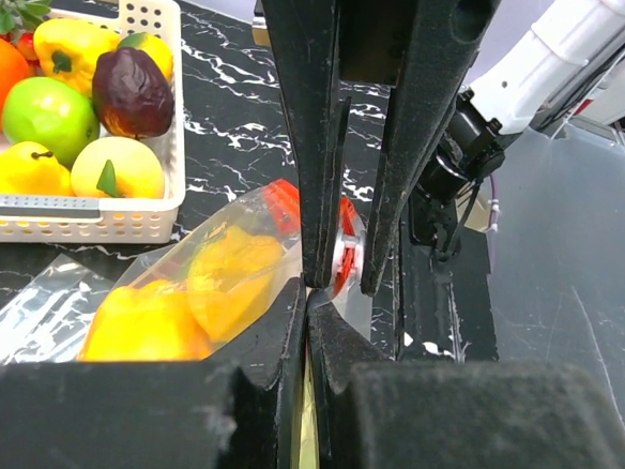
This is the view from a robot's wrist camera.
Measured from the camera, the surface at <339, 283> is 12.6 cm away.
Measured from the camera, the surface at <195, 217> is 44.1 cm away.
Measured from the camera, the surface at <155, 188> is 36.8 cm away.
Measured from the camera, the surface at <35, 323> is 33.9 cm away.
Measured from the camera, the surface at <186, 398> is 3.2 cm away.
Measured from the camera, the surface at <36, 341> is 33.2 cm away.
